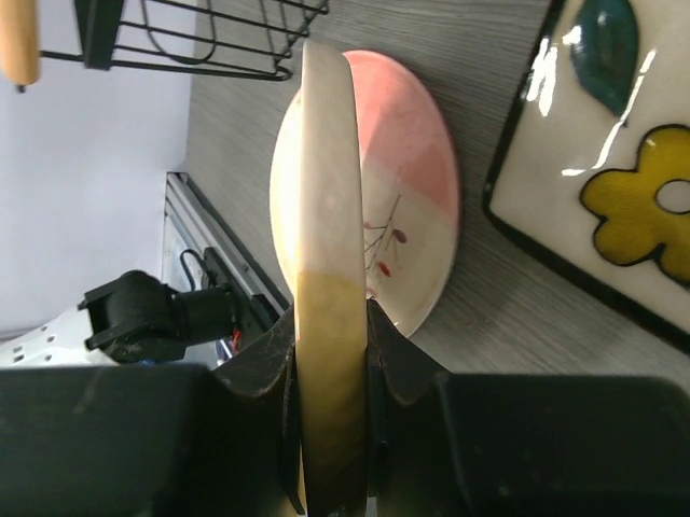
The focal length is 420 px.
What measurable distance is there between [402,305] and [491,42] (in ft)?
0.519

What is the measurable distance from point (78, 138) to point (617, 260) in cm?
67.2

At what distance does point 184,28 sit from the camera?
58.2 centimetres

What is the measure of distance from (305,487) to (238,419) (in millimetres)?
50

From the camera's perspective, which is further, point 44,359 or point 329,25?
point 44,359

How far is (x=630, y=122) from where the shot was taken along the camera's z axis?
13.3cm

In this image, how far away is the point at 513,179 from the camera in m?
0.162

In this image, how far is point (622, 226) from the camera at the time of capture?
0.136 meters

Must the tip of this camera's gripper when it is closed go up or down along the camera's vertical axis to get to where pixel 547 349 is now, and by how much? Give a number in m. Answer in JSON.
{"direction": "down", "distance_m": 0.027}

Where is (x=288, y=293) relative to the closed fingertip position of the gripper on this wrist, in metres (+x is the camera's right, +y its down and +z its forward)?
(-0.054, 0.017, 0.260)

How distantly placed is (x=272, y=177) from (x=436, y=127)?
0.607 feet

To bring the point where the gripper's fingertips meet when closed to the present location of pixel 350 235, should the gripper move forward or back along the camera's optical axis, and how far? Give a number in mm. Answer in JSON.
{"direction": "back", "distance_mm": 61}

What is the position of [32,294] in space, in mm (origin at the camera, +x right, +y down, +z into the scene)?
(-508, 60, 676)

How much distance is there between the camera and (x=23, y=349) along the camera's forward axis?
384 mm

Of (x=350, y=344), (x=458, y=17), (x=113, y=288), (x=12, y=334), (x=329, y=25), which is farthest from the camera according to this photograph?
(x=12, y=334)

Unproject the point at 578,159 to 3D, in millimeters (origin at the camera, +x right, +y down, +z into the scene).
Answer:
(81, -34, 146)

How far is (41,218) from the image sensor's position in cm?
62.0

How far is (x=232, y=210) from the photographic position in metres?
0.499

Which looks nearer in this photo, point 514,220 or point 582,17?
point 582,17

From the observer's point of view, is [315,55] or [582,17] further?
[582,17]

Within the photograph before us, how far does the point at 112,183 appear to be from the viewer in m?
0.651

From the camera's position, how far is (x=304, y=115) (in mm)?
91

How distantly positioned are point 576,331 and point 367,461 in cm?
14.5

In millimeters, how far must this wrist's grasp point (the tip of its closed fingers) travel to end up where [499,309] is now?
113

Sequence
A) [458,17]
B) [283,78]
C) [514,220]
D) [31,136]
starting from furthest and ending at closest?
[31,136] > [283,78] > [458,17] > [514,220]

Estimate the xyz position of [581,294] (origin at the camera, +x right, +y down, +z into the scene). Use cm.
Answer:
(10.6, 1.7, 18.9)

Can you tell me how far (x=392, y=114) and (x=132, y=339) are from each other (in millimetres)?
320
